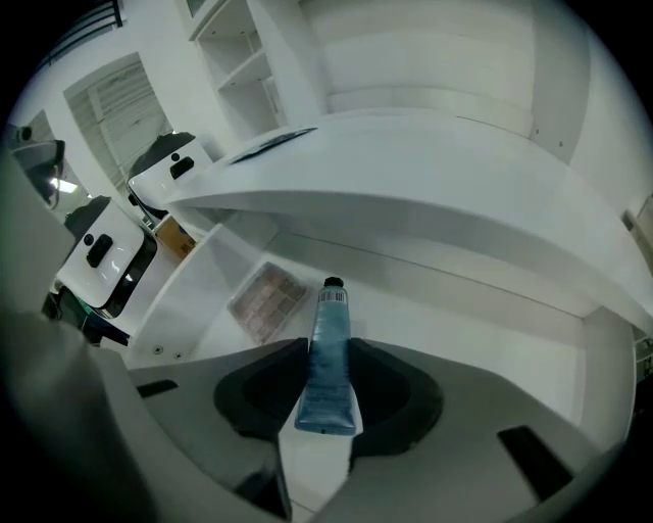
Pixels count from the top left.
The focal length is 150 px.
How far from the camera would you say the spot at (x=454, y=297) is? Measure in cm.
13.9 centimeters

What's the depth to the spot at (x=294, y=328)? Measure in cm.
16.0 centimeters

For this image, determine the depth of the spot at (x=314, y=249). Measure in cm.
22.4 centimeters

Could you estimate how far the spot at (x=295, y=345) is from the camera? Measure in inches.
3.5 inches

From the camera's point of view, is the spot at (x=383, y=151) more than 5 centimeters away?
yes

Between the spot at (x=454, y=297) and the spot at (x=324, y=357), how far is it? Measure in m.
0.149 meters

